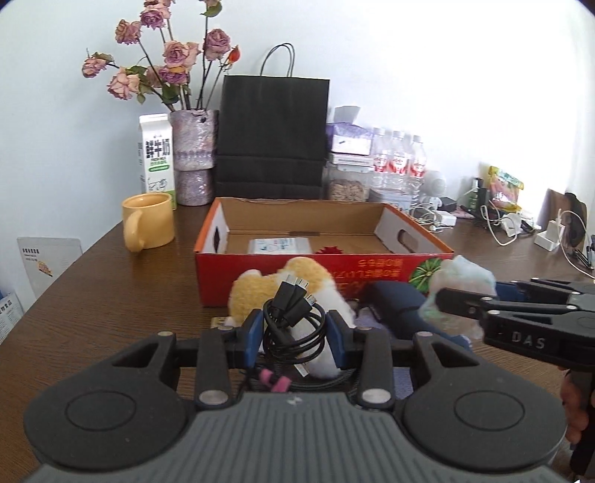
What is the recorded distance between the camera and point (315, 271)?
0.257m

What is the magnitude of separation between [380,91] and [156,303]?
753 millimetres

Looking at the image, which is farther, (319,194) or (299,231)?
(319,194)

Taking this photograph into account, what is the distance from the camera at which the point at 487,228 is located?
0.711m

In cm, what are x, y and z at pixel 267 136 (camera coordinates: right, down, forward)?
(-6.7, -26.1, 61.1)

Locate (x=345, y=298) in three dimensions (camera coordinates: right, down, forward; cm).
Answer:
(6.1, 6.1, 33.5)

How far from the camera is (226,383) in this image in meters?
0.064

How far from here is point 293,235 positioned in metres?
0.521

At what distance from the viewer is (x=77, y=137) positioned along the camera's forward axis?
63.2 centimetres

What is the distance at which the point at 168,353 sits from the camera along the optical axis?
0.257 feet

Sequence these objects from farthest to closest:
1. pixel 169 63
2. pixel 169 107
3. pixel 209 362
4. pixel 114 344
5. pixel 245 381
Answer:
pixel 169 107
pixel 169 63
pixel 114 344
pixel 245 381
pixel 209 362

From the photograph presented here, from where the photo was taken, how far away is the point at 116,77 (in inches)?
15.88

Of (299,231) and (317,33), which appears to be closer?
(299,231)

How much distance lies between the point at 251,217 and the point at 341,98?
0.445m

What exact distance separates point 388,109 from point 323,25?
308mm

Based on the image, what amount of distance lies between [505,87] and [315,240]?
93.2 centimetres

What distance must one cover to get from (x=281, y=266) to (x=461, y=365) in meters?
0.236

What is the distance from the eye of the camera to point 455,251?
524mm

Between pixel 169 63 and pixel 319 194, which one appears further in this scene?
pixel 319 194

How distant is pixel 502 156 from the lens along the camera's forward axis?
766 millimetres

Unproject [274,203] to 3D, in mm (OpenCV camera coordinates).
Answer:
(-39, -82, 500)

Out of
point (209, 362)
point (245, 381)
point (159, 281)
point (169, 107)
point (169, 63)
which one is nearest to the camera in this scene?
point (209, 362)

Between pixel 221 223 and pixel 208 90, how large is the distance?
1.378 feet
